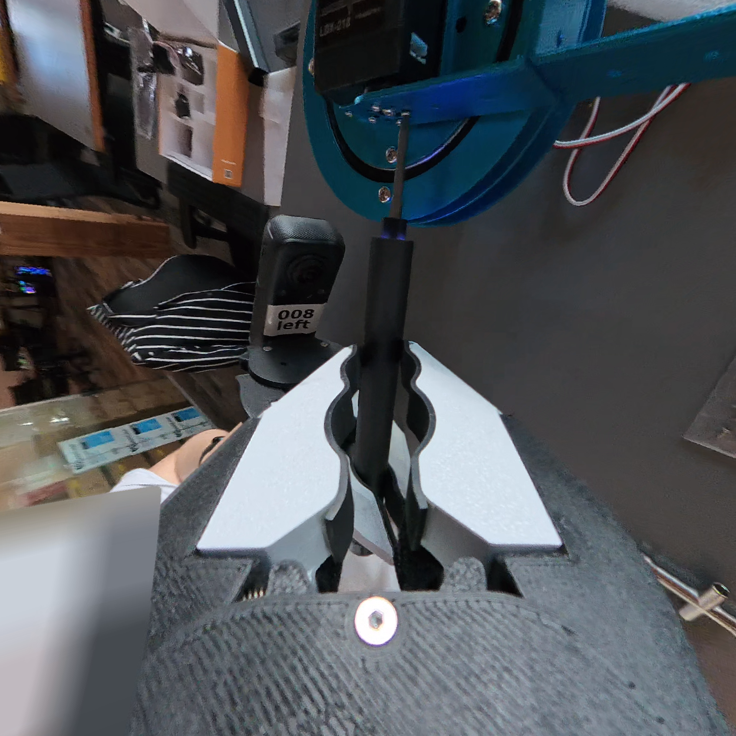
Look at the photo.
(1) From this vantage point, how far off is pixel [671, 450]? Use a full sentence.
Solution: Pixel [671, 450] has a depth from the camera of 158 mm.
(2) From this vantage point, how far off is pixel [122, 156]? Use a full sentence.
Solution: Pixel [122, 156] has a depth from the camera of 1935 mm.
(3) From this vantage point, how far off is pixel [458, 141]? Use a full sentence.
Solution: Pixel [458, 141] has a depth from the camera of 126 mm.
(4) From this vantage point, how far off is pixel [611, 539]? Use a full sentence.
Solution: Pixel [611, 539] has a depth from the camera of 62 mm.
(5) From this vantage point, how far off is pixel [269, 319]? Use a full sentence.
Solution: Pixel [269, 319] has a depth from the camera of 228 mm.
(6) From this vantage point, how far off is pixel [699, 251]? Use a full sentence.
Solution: Pixel [699, 251] has a depth from the camera of 140 mm.
